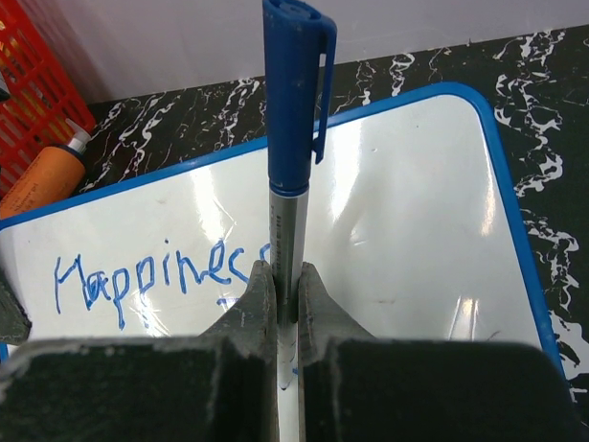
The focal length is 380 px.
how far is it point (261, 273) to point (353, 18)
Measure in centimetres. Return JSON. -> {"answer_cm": 41.5}
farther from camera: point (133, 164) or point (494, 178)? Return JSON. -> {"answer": "point (133, 164)"}
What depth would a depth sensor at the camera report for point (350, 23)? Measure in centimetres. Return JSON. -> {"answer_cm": 44.9}
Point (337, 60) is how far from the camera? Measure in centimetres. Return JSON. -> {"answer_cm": 49.1}
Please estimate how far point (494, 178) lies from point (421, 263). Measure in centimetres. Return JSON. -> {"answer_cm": 4.7}
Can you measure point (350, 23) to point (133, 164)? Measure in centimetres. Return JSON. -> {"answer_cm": 32.5}
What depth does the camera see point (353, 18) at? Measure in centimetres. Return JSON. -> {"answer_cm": 44.4}
